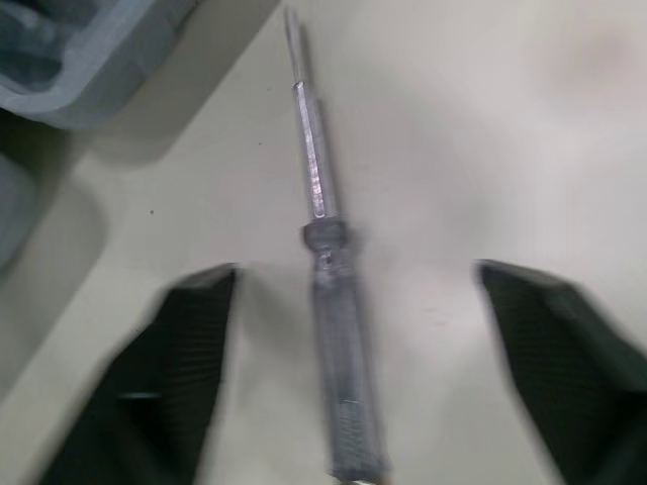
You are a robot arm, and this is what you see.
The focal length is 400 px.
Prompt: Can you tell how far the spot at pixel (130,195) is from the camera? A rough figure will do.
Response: approx. 11 cm

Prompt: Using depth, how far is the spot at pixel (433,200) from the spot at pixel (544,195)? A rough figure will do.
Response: approx. 3 cm

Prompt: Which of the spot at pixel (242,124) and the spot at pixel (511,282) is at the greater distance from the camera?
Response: the spot at pixel (242,124)

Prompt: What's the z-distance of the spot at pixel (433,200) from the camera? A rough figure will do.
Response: approx. 10 cm

